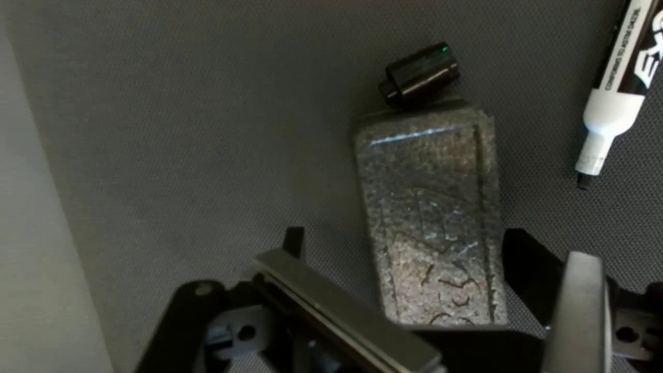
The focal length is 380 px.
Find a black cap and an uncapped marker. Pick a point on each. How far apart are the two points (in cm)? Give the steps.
Black cap: at (422, 73), depth: about 14.4 cm
Uncapped marker: at (616, 113), depth: about 14.0 cm
Gap across the image: about 7.2 cm
Depth gap = 14.4 - 14.0 = 0.4 cm
Total distance = sqrt(gap across the image^2 + depth gap^2) = sqrt(7.2^2 + 0.4^2) = 7.2 cm
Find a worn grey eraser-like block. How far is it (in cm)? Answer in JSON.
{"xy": [430, 207], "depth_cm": 13.8}
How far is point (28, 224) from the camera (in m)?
0.192
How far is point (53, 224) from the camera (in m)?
0.190
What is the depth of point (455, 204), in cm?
13.7
